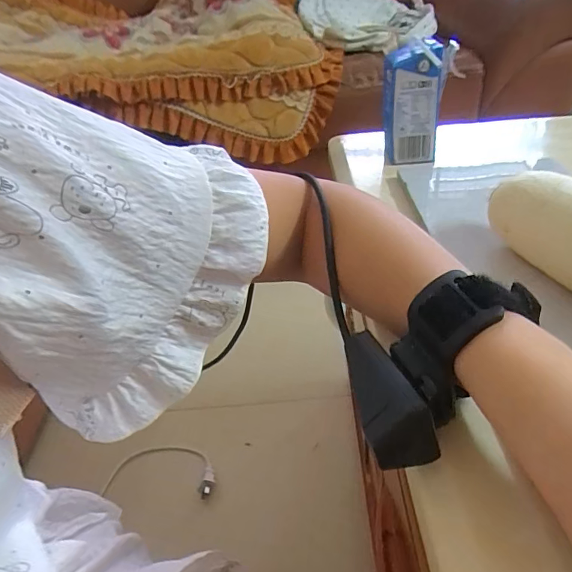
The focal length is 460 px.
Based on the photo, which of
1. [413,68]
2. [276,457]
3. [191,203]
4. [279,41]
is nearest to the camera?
[191,203]

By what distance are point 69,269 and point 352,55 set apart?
112.6cm

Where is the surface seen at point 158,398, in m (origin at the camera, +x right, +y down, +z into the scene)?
(-0.077, 0.069, 0.289)

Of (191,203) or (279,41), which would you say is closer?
(191,203)

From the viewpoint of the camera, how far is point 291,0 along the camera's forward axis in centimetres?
129.9

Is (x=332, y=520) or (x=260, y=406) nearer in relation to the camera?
(x=332, y=520)

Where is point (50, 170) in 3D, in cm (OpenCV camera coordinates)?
(-9.3, -4.7, 19.1)

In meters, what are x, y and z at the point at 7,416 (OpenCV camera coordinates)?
(-0.130, 0.062, 0.229)

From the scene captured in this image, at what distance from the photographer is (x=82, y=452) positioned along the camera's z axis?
2.454ft

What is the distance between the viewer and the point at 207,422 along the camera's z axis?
78.5cm

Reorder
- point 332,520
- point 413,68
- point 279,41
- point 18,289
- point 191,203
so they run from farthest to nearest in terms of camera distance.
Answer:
point 279,41, point 332,520, point 413,68, point 191,203, point 18,289

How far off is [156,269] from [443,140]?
44.1 centimetres

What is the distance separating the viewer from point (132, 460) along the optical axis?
741 mm

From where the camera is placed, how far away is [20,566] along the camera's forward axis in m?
0.269

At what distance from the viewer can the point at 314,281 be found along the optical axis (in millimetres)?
337

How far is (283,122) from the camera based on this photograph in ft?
3.370

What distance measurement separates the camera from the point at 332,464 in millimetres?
710

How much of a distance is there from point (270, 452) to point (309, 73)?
0.803m

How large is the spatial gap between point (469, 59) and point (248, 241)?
1000 mm

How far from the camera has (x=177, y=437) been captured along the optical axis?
2.518ft

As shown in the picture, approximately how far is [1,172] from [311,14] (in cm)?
130.2

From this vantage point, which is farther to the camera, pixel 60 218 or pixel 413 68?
pixel 413 68

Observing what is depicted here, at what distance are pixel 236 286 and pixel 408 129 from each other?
272 mm
